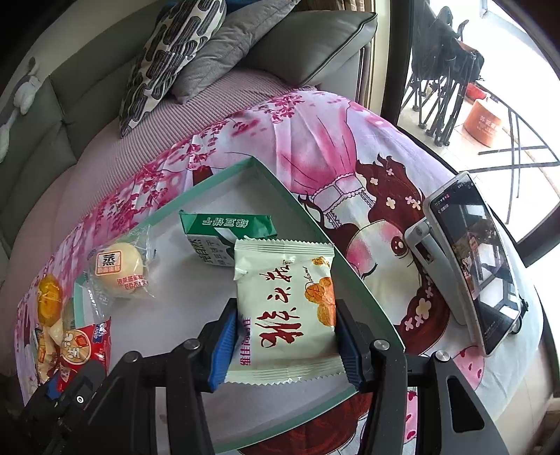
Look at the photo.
Would the centre of the photo get closer to the phone if the phone were nudged slightly rightward?
no
Once the picture is rotated 180 degrees, which would have the smaller top-origin y pixel value, the cream-white packet at (286, 310) or the phone?
the cream-white packet
If the phone tows the cream-white packet at (286, 310) behind it, which way is the pair heading in the image, right or left?
right
Which has less clearance from the photo's bottom edge, the phone or the cream-white packet at (286, 310)?
the cream-white packet
